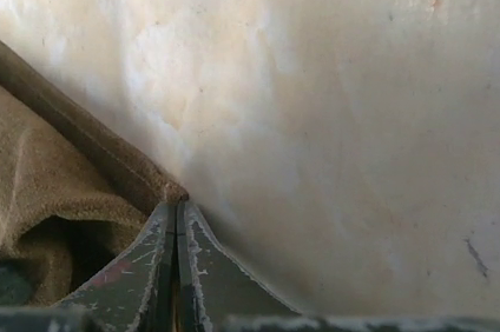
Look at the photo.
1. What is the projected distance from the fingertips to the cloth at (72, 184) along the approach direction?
Close to 0.8 centimeters.
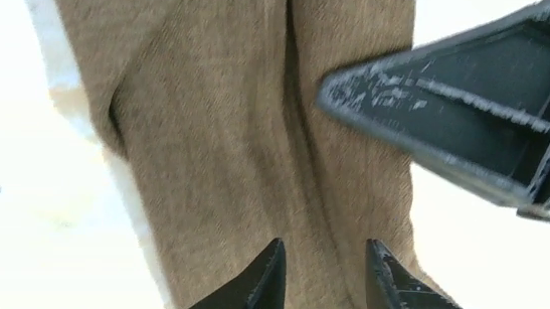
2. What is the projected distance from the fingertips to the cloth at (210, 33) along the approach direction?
Close to 6.3 centimeters.
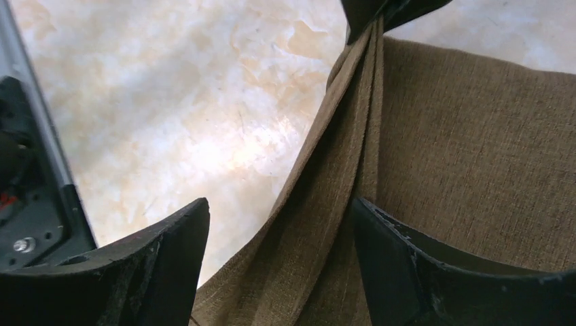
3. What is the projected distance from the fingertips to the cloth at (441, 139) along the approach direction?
Close to 5.1 centimeters.
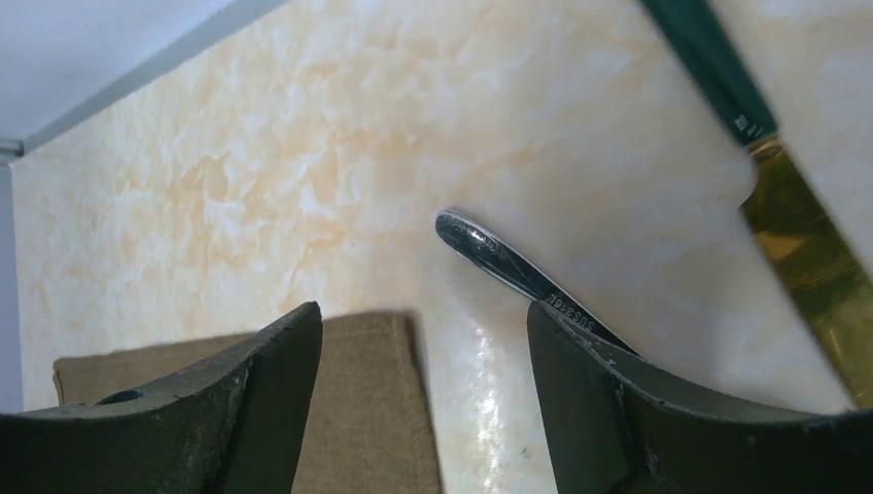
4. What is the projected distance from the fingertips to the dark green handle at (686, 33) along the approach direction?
Close to 4.1 centimeters.
